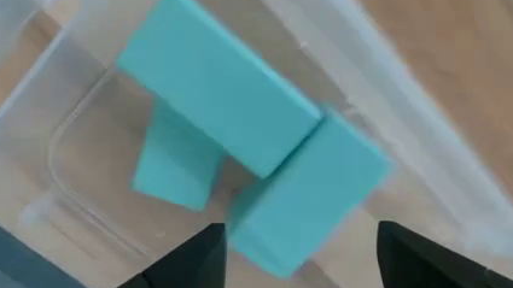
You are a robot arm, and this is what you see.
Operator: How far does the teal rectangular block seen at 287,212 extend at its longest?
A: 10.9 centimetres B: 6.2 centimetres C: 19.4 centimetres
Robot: B
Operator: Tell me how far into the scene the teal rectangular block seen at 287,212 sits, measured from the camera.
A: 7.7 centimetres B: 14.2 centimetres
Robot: B
